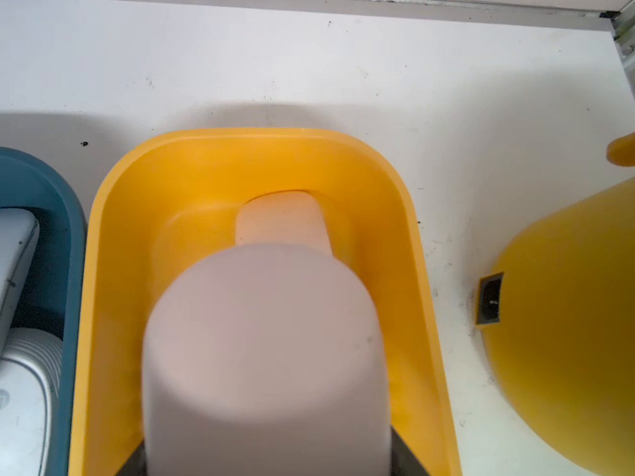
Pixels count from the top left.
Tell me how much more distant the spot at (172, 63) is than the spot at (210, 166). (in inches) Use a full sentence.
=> Compared with the spot at (210, 166), the spot at (172, 63) is farther from the lens by 2.6 in.
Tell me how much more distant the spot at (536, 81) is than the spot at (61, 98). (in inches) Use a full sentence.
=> Compared with the spot at (61, 98), the spot at (536, 81) is farther from the lens by 4.2 in.
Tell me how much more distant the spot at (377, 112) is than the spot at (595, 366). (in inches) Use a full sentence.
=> Compared with the spot at (595, 366), the spot at (377, 112) is farther from the lens by 4.6 in.
